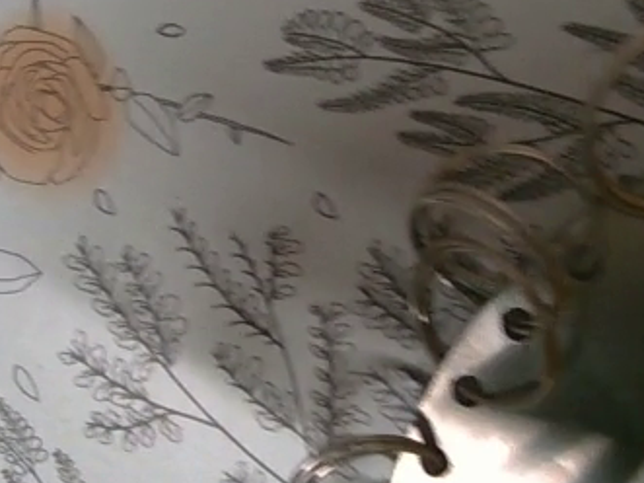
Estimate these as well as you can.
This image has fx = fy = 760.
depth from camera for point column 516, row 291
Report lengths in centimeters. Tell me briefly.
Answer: Point column 516, row 291 sits 10 cm from the camera.
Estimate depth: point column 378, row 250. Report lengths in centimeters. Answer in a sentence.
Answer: Point column 378, row 250 appears at a camera distance of 11 cm.
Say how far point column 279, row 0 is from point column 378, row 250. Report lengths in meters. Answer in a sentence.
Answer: The direct distance between point column 279, row 0 and point column 378, row 250 works out to 0.04 m.
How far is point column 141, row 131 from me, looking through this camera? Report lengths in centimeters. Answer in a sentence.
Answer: Point column 141, row 131 has a depth from the camera of 12 cm.
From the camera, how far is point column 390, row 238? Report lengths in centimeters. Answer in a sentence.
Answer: Point column 390, row 238 appears at a camera distance of 11 cm.
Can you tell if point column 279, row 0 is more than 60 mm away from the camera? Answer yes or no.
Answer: yes
